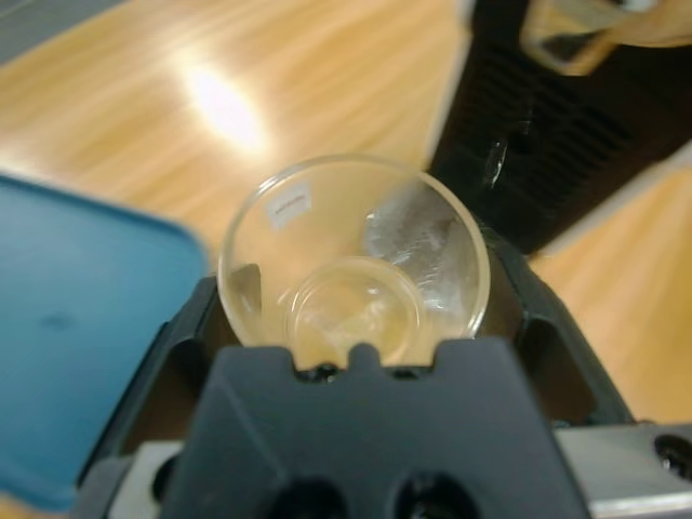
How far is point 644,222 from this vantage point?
23.1 cm

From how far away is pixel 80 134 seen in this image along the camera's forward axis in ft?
0.76

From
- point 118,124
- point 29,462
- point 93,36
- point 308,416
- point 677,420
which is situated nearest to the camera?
point 308,416

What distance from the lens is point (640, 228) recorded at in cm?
22.9

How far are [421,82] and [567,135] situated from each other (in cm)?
17.8

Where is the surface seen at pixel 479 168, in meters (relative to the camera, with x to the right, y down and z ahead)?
(0.068, -0.060, 0.172)

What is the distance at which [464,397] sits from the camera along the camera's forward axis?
1.91 inches

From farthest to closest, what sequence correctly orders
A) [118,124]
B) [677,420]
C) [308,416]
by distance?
[118,124]
[677,420]
[308,416]

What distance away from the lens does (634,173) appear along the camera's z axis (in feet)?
0.39

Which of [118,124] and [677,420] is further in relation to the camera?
[118,124]

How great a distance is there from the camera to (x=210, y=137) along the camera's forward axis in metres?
0.24

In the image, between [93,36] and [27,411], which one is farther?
[93,36]

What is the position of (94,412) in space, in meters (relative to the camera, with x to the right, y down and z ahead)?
(-0.140, 0.072, 0.172)

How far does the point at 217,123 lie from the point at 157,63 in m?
0.09

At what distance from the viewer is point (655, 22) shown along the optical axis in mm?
75

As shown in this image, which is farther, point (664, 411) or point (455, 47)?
point (455, 47)

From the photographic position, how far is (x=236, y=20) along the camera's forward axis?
282 millimetres

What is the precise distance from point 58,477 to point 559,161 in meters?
0.29

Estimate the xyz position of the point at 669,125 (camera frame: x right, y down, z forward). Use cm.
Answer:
(10.3, -5.0, 10.1)

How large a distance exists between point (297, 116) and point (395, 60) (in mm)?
104

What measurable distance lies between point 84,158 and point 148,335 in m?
0.14

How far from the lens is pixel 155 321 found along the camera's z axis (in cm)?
19.0

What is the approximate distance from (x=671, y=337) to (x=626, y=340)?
0.03 m
